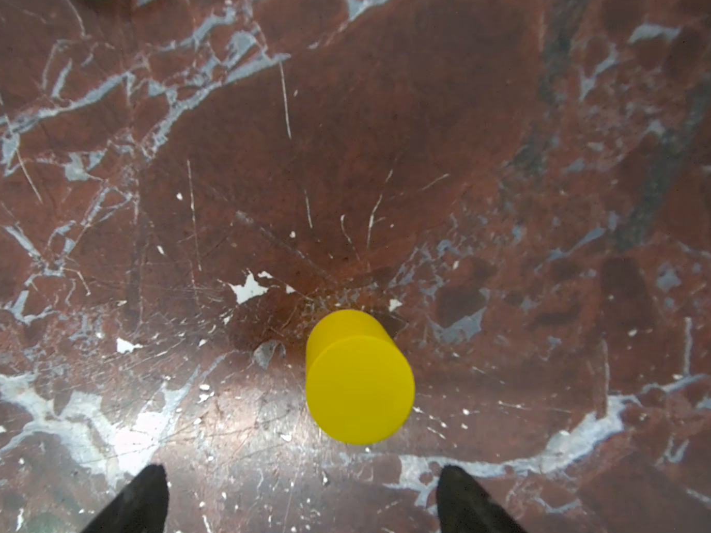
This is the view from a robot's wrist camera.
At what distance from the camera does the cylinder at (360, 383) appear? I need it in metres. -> 0.10 metres.
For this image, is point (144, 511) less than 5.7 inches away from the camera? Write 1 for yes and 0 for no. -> 1
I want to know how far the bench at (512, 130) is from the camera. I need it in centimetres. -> 13 centimetres.
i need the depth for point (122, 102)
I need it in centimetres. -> 11 centimetres.
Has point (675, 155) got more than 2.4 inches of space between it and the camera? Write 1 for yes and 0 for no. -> 1
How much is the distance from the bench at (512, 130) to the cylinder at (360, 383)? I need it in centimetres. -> 9 centimetres.
